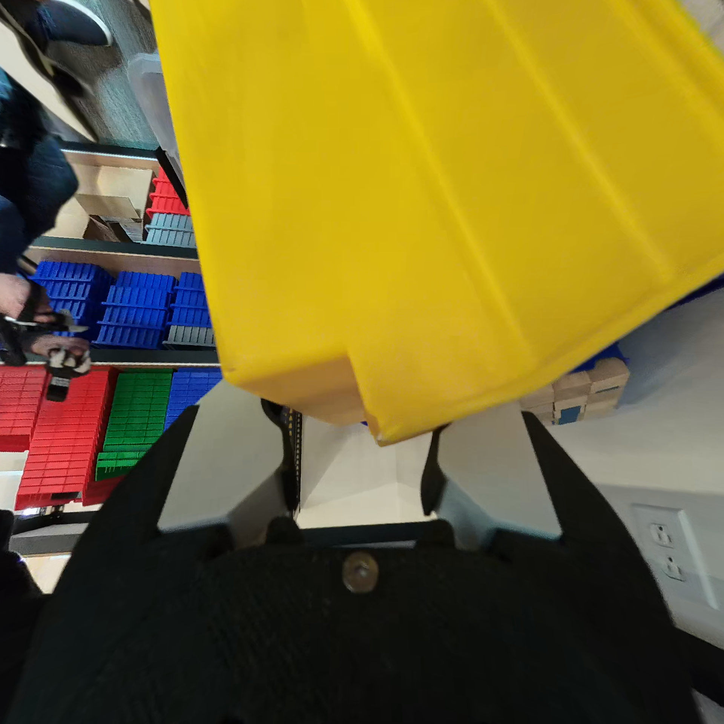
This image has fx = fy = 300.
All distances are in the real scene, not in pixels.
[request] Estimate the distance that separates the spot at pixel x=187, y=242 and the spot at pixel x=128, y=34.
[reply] 74.6cm
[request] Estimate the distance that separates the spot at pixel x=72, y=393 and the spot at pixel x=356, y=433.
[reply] 132.5cm
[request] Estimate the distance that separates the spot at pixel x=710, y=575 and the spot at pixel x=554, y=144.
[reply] 60.5cm
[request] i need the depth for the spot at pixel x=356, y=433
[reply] 186.3cm
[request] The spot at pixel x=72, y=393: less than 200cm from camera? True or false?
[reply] true
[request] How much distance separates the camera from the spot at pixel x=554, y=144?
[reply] 6.0cm
